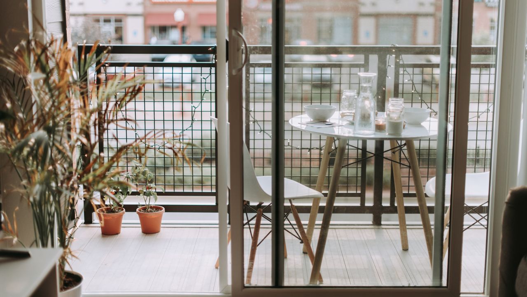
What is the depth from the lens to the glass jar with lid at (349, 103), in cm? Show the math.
Edge pixels: (347, 89), (344, 117)
True size across the line of sight ≈ 12.4 cm
Apparent size = √((347 − 344)² + (117 − 89)²) = 28 px
Focal length ≈ 520 px
Distance = focal length × true size ÷ apparent size = 520 × 12.4 ÷ 28 = 230.3 cm
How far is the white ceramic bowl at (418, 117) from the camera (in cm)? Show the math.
Edge pixels: (403, 115), (429, 116)
True size across the line of sight ≈ 11.7 cm
Apparent size = √((429 − 403)² + (116 − 115)²) = 26 px
Distance = focal length × true size ÷ apparent size = 520 × 11.7 ÷ 26 = 234.0 cm
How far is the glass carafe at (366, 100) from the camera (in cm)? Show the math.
Edge pixels: (367, 72), (364, 135)
True size across the line of sight ≈ 27.5 cm
Apparent size = √((367 − 364)² + (135 − 72)²) = 63 px
Distance = focal length × true size ÷ apparent size = 520 × 27.5 ÷ 63 = 227.0 cm
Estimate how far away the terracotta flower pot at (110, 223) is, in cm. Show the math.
Edge pixels: (96, 212), (125, 212)
True size across the line of sight ≈ 18.7 cm
Apparent size = 125 − 96 = 29 px
Distance = focal length × true size ÷ apparent size = 520 × 18.7 ÷ 29 = 335.3 cm
